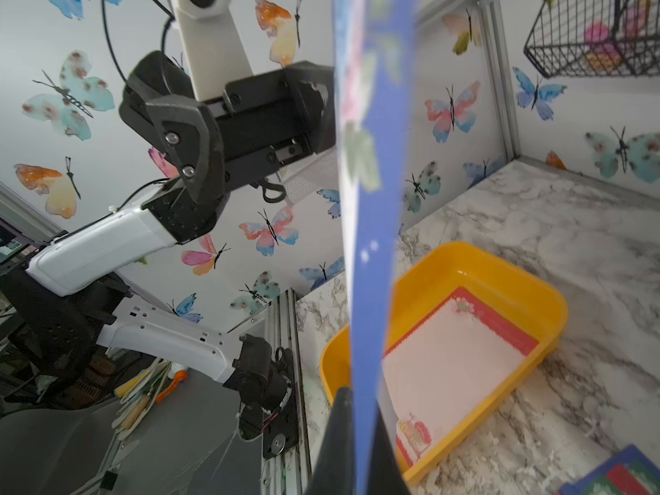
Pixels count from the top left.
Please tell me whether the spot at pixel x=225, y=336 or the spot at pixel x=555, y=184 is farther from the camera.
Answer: the spot at pixel x=555, y=184
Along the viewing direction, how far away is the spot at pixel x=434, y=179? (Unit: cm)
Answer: approx. 75.9 centimeters
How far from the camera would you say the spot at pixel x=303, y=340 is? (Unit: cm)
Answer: approx. 66.6 centimeters
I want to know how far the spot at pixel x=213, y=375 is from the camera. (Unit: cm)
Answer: approx. 46.9 centimeters
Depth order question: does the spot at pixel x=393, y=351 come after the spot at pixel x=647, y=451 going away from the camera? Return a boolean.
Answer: true
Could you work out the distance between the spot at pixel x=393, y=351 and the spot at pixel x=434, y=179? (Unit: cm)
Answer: approx. 47.1 centimeters
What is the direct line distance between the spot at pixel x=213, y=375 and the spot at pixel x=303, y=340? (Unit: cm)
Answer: approx. 23.5 centimeters
